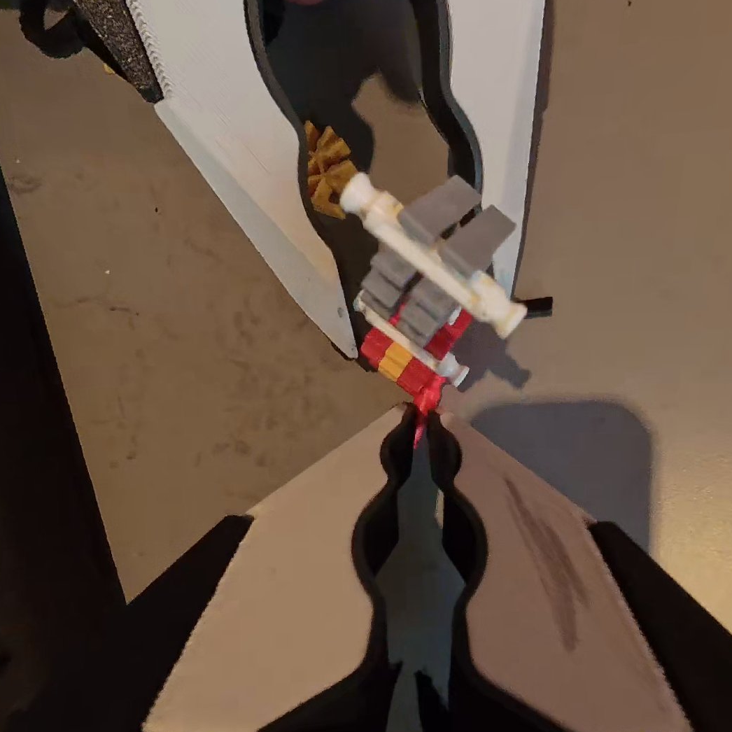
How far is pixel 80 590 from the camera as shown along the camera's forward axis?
0.178m

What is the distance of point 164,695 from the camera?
0.210ft

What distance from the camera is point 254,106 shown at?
0.125 m

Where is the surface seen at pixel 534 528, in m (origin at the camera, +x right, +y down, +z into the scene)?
(0.028, 0.027, 0.088)

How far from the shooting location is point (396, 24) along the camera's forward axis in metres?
0.198

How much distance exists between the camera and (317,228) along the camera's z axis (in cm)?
13.3

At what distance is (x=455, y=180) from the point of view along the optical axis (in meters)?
0.107

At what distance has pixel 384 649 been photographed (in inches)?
2.83

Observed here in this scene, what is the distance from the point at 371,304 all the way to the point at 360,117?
8.8 centimetres

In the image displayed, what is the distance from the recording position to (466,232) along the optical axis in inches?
3.84

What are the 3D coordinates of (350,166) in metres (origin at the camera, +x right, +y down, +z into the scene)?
(-0.003, -0.057, 0.185)

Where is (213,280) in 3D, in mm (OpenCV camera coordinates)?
(-49, -25, 203)

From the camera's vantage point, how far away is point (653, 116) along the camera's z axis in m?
0.153
